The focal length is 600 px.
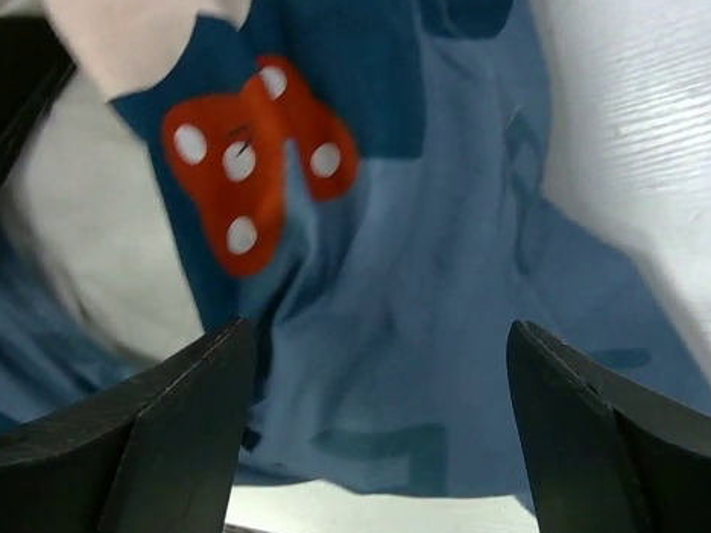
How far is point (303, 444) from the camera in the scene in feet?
0.674

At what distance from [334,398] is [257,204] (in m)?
0.073

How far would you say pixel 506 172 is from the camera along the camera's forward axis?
0.237 meters

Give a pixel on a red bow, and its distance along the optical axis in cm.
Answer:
(260, 160), 16.3 cm

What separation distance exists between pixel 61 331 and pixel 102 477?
5.49 inches

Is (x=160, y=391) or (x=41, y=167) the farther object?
(x=41, y=167)

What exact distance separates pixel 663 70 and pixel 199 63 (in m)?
0.208

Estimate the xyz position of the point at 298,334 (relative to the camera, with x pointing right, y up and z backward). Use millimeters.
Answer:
(-17, -21, -185)

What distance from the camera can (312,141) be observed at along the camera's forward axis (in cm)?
17.1

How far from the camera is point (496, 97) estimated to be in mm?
240

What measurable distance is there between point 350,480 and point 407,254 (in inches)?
3.30

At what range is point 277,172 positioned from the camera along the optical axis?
0.164 meters

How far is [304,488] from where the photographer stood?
0.426m

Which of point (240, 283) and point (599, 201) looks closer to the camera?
point (240, 283)

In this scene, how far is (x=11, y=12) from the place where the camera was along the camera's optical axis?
18.3cm

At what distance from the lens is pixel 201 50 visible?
15.9cm

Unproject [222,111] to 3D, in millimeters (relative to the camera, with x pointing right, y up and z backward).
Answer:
(-35, 41, -160)

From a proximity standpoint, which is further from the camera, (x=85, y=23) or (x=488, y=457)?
(x=488, y=457)
